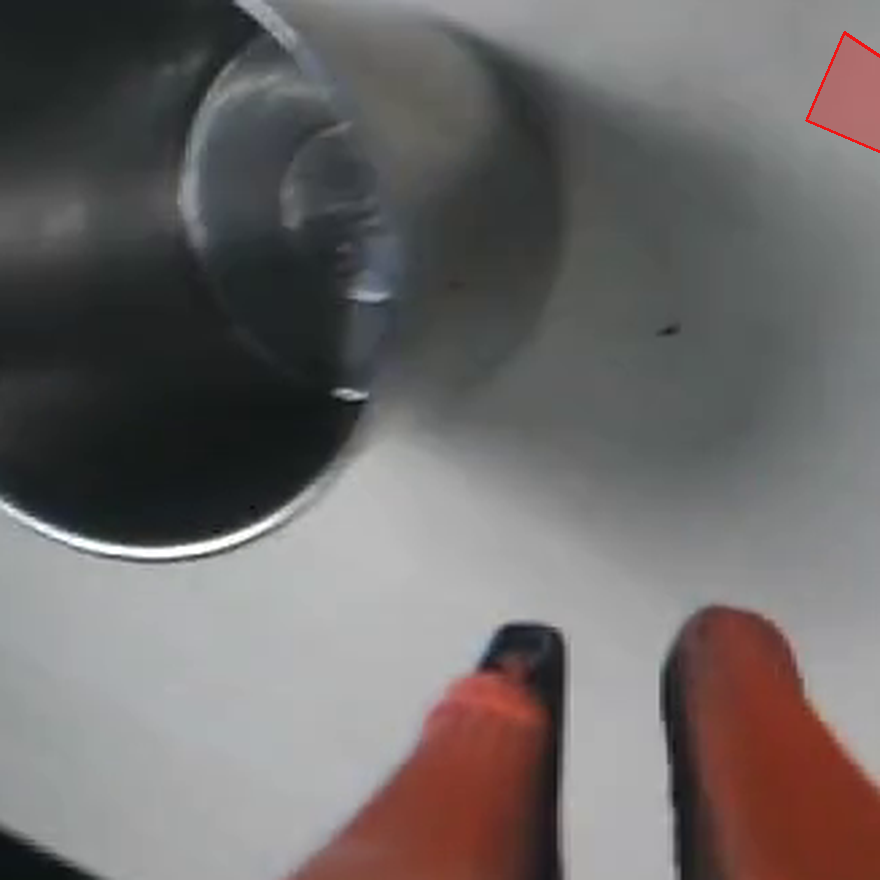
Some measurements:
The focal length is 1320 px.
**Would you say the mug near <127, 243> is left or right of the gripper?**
left

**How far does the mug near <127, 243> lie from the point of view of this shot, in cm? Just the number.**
23.1

